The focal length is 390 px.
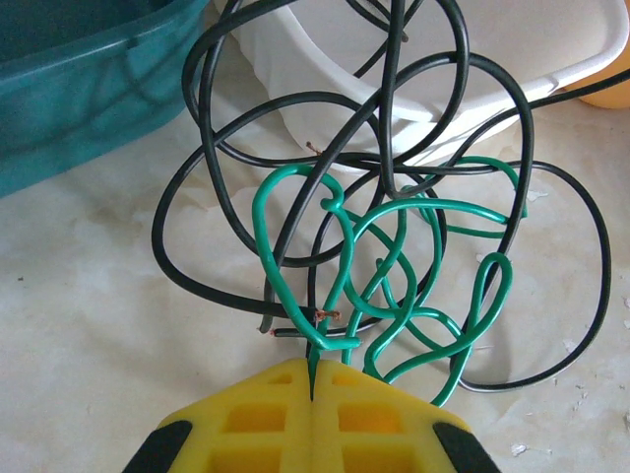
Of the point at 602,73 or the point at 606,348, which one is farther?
the point at 602,73

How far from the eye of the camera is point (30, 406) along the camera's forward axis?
0.128 meters

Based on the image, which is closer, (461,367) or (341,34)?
(461,367)

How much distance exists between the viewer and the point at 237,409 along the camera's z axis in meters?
0.071

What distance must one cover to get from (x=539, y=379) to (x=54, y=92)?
210 mm

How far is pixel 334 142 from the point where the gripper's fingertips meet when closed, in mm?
59

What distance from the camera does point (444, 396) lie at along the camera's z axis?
0.142m

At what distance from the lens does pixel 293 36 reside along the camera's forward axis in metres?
0.125

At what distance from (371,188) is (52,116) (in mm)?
130

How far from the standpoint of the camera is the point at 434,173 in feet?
0.481

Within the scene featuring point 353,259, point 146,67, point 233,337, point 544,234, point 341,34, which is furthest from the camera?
point 341,34

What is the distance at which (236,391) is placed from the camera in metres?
0.075

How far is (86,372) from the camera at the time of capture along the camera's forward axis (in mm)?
135

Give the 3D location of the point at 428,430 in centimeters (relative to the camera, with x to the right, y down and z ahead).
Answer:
(1.9, 3.1, 6.2)

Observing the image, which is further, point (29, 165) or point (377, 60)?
point (377, 60)

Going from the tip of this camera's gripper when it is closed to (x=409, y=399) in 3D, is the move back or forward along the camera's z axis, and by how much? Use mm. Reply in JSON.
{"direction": "back", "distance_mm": 22}

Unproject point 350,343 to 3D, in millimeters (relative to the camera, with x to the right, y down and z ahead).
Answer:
(11, 27, 102)

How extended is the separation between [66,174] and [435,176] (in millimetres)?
150

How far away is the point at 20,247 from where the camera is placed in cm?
14.6

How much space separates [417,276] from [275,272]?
0.103 meters

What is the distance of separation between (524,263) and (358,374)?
14.3cm

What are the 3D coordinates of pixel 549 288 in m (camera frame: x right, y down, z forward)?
(0.117, 0.023, 0.186)

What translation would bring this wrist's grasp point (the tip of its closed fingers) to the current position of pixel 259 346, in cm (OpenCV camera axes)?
(-2.0, 0.7, 5.6)

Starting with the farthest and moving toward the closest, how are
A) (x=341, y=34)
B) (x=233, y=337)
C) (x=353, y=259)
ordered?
1. (x=341, y=34)
2. (x=353, y=259)
3. (x=233, y=337)

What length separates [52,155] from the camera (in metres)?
0.139

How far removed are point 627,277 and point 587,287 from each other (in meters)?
0.027

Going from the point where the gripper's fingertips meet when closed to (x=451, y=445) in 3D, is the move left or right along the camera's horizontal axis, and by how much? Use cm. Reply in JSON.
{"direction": "right", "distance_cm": 2.1}
